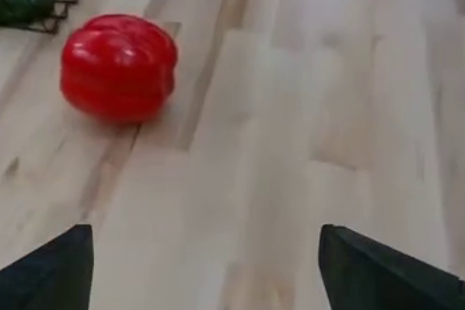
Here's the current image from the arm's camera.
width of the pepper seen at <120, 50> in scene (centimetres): 8
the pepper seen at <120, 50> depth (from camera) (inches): 12
